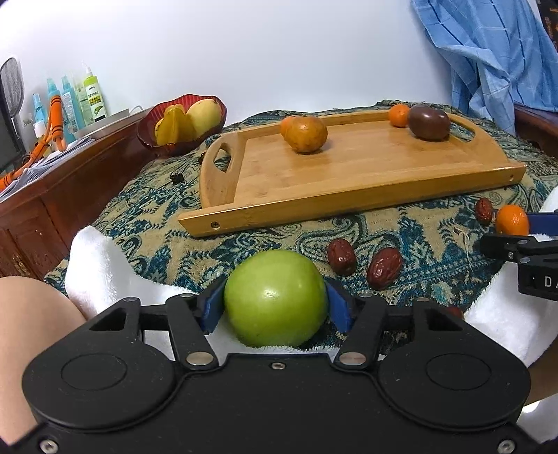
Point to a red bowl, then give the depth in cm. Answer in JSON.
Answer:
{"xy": [150, 134], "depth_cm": 52.9}

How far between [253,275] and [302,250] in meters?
0.079

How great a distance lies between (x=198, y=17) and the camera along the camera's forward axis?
1.859 feet

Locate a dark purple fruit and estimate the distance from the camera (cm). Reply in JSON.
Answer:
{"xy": [429, 122], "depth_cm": 28.8}

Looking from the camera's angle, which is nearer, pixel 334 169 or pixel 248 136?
pixel 334 169

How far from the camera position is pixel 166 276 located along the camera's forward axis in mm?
198

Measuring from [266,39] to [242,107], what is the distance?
22.3 centimetres

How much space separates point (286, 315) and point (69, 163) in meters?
0.445

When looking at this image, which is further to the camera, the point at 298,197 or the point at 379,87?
the point at 379,87

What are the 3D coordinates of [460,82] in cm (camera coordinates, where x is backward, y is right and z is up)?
(-59.9, 59.7, 44.4)

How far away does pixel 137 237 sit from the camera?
0.838 ft

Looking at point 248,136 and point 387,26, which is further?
point 387,26

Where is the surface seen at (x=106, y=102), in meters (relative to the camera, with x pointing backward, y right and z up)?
(-0.679, -0.580, 0.397)

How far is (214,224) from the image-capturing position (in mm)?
220

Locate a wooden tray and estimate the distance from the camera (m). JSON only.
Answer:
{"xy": [349, 196], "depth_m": 0.207}

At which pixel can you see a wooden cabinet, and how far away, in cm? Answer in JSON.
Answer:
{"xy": [70, 182], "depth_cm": 34.0}

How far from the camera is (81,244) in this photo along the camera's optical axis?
5.06 inches

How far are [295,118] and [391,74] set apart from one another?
23.27 inches

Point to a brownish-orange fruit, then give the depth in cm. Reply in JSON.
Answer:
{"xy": [307, 134], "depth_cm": 29.9}

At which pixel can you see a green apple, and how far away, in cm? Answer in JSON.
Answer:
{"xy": [276, 297], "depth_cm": 11.2}

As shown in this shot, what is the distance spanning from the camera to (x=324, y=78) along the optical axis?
0.682 meters

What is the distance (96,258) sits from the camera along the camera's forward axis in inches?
5.07

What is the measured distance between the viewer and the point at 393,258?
0.160 meters
